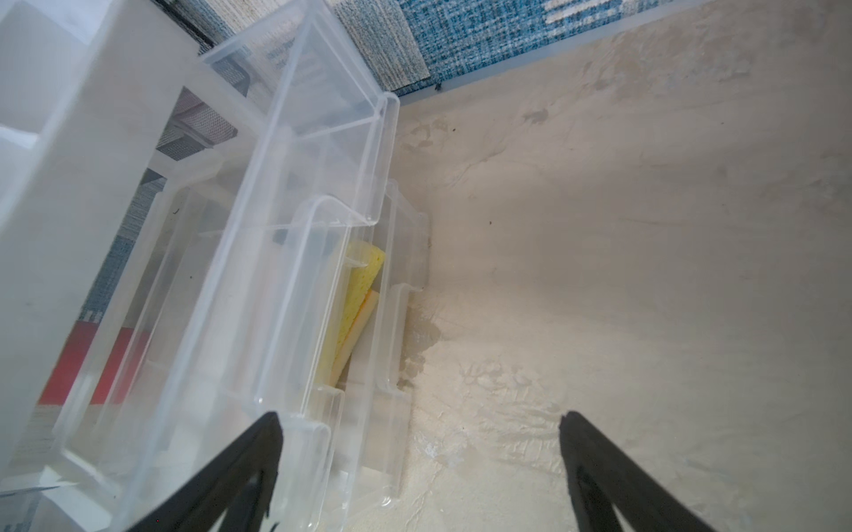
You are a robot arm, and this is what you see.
**Question:** Give the vertical distance between the gripper's pointing direction and the drawer chest at (69,160) in the hand-mounted camera view.
**Answer:** 7.0 centimetres up.

**Question:** how much to nudge the hand left or right for the drawer chest at (69,160)
**Answer:** 13.5 centimetres left.

**Question:** The orange sponge at (364,318) is how far from the camera?
**Answer:** 28.6 centimetres.

